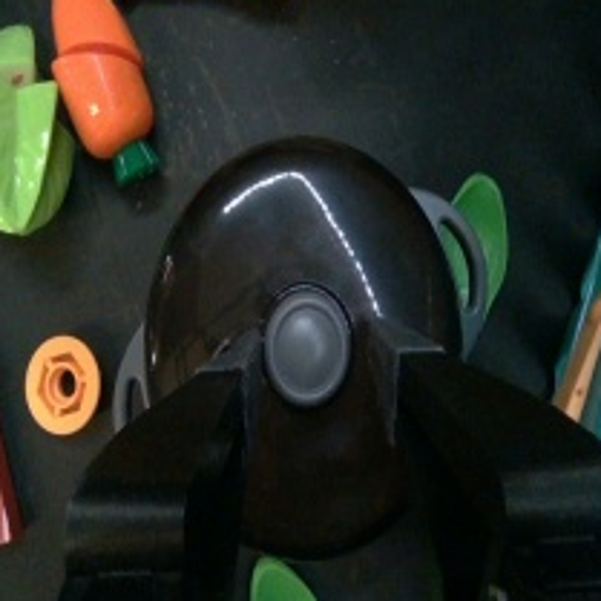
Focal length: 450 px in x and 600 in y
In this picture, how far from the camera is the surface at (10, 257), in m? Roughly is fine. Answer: 0.22
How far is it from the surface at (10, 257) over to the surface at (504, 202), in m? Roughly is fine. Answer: 0.24
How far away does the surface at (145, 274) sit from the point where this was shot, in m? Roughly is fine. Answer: 0.22
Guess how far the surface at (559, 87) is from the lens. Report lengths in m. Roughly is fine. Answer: 0.22
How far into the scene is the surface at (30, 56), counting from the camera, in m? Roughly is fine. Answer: 0.19
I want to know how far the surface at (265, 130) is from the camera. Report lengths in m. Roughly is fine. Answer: 0.22
